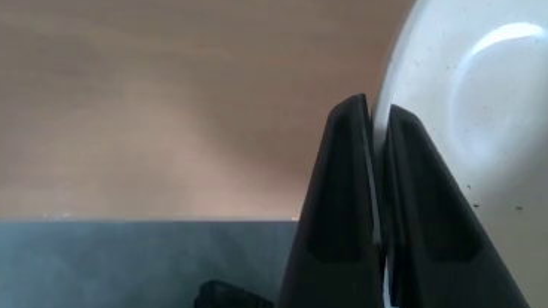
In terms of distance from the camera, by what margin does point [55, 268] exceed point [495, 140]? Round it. about 71 cm
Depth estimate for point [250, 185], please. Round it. about 16 cm
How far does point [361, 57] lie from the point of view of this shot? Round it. about 18 cm
